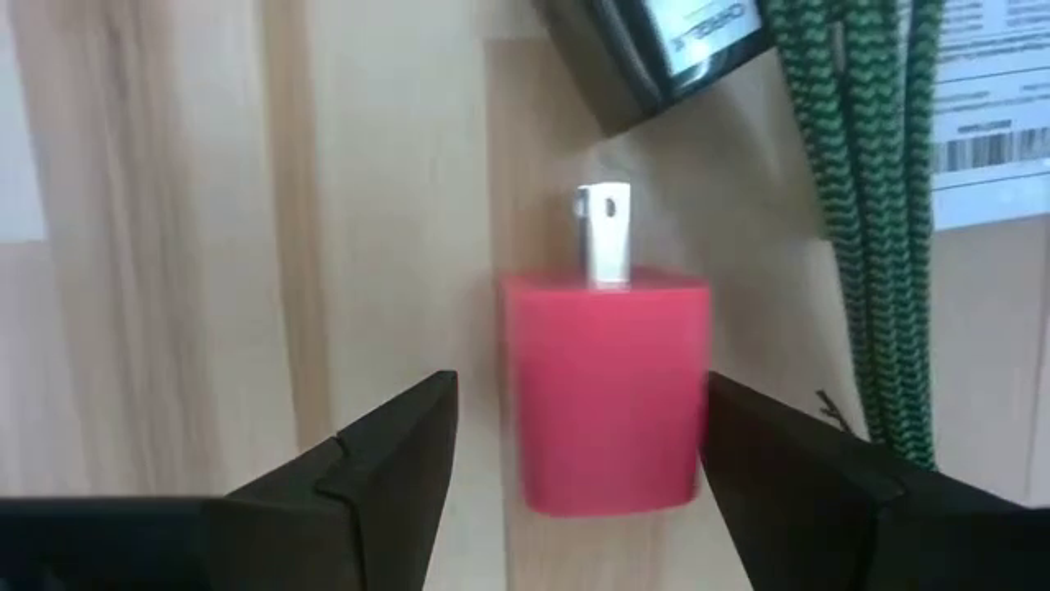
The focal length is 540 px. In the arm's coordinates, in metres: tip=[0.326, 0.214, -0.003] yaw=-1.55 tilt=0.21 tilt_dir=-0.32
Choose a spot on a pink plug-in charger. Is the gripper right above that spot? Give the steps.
Pink plug-in charger: pixel (606, 394)
Spot straight below the gripper: (579, 389)
Offset right in the picture ≈ 0.001 m
Offset up in the picture ≈ 0.006 m
Picture right, in the arm's axes = (cos(yaw), sin(yaw)) = (cos(-1.55), sin(-1.55)) = (0.021, -1.000)
Picture up, in the arm's axes = (-sin(yaw), cos(yaw)) = (1.000, 0.021)
Move = offset right × picture right + offset up × picture up = 0.001 × (0.021, -1.000) + 0.006 × (1.000, 0.021) = (0.006, -0.001) m
New position = tip + move = (0.326, 0.214) + (0.006, -0.001) = (0.332, 0.213) m
Distance to move = √(0.006² + (-0.001)²) = 0.006 m
Lined up (within 0.02 m)? 0.006 < 0.02, so yes
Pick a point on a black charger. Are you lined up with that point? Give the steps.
Black charger: pixel (658, 48)
Spot straight below the gripper: (579, 389)
Offset right in the picture ≈ 0.007 m
Offset up in the picture ≈ 0.060 m
Picture right, in the arm's axes = (cos(yaw), sin(yaw)) = (cos(-1.55), sin(-1.55)) = (0.021, -1.000)
Picture up, in the arm's axes = (-sin(yaw), cos(yaw)) = (1.000, 0.021)
Move = offset right × picture right + offset up × picture up = 0.007 × (0.021, -1.000) + 0.060 × (1.000, 0.021) = (0.060, -0.006) m
New position = tip + move = (0.326, 0.214) + (0.060, -0.006) = (0.386, 0.208) m
Distance to move = √(0.060² + (-0.006)²) = 0.060 m
Lined up (within 0.02 m)? 0.060 ≥ 0.02, so no
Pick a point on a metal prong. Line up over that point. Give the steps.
Metal prong: pixel (602, 235)
Spot straight below the gripper: (579, 389)
Offset right in the picture ≈ 0.002 m
Offset up in the picture ≈ 0.032 m
Picture right, in the arm's axes = (cos(yaw), sin(yaw)) = (cos(-1.55), sin(-1.55)) = (0.021, -1.000)
Picture up, in the arm's axes = (-sin(yaw), cos(yaw)) = (1.000, 0.021)
Move = offset right × picture right + offset up × picture up = 0.002 × (0.021, -1.000) + 0.032 × (1.000, 0.021) = (0.032, -0.001) m
New position = tip + move = (0.326, 0.214) + (0.032, -0.001) = (0.358, 0.213) m
Distance to move = √(0.032² + (-0.001)²) = 0.032 m
Lined up already (within 0.02 m)? 0.032 ≥ 0.02, so no
